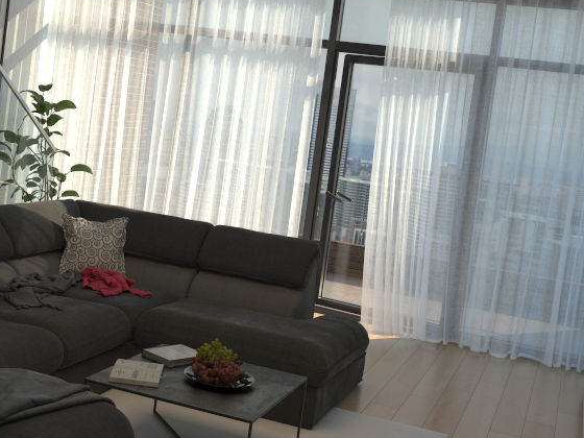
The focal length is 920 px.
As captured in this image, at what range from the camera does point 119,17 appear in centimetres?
713

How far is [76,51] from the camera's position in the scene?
7.28 m

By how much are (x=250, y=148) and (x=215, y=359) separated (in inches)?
133

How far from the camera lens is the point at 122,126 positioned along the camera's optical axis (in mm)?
7220

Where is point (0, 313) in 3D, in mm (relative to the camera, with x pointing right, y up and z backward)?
(-1324, -429, -4172)

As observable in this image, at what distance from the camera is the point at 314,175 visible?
7.02 m

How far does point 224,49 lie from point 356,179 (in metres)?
1.43

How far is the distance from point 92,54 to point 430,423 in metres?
4.07

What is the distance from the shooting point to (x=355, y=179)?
716 centimetres

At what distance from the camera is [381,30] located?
6862 mm

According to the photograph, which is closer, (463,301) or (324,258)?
(463,301)

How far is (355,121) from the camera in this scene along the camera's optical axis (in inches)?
281

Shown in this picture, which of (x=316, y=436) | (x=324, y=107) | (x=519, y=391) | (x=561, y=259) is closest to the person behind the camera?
(x=316, y=436)

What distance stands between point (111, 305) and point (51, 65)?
336 centimetres

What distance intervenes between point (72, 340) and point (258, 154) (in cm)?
309

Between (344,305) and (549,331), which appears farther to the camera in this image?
(344,305)

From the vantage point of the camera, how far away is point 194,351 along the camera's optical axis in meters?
4.10

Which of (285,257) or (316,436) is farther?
(285,257)

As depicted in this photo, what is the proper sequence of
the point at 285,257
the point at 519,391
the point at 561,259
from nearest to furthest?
the point at 285,257, the point at 519,391, the point at 561,259

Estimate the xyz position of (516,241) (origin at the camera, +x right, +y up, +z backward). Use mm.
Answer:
(1511, -146, -6352)

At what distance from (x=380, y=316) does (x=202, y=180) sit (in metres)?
1.76

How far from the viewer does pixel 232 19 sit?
22.5 ft

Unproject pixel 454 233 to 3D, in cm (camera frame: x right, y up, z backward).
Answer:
(112, -9, -649)
